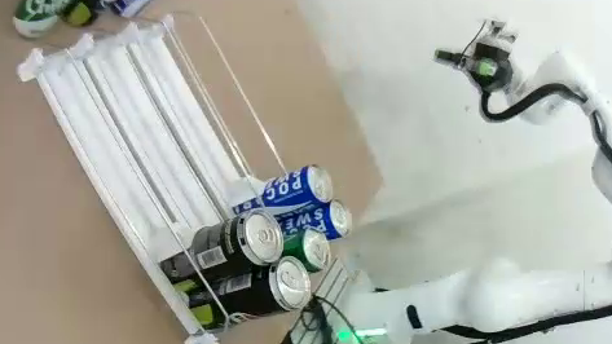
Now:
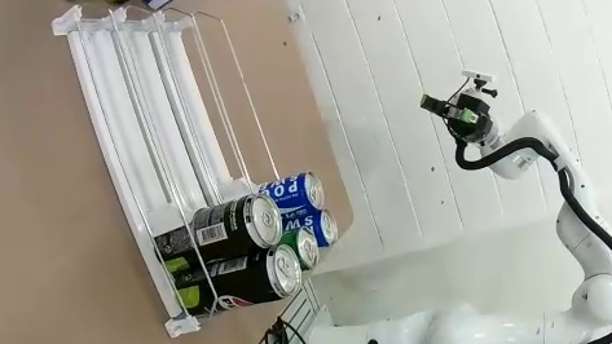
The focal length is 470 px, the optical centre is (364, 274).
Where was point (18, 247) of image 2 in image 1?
[25, 307]
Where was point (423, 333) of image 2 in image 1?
[461, 295]
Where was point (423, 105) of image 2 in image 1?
[438, 58]
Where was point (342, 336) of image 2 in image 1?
[381, 303]
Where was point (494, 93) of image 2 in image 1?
[512, 38]
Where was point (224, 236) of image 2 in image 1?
[223, 259]
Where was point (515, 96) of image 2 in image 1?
[542, 28]
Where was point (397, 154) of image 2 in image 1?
[427, 98]
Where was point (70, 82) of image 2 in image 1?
[48, 124]
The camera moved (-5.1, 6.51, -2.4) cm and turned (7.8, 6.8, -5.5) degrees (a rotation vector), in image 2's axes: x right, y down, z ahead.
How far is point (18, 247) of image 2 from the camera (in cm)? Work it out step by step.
In image 1: (25, 307)
Lens distortion: too large to triangulate
Depth by eye: about 32.4 cm
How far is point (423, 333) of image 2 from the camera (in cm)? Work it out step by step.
In image 1: (461, 295)
Lens distortion: small
Without the rotation = (461, 295) rotated by (-7.8, -6.8, 5.5) degrees = (400, 366)
Parallax in y = 366 - 333 = 33 px
Pixels from centre = 366 - 274 = 92 px
Depth = (focal length * move down - pixels from centre * move ahead) / parallax = (470 * 6.51 - 92 * (-2.4)) / 33 = (3059.7 - (-220.8)) / 33 = 3280.5 / 33 = 99.4 cm
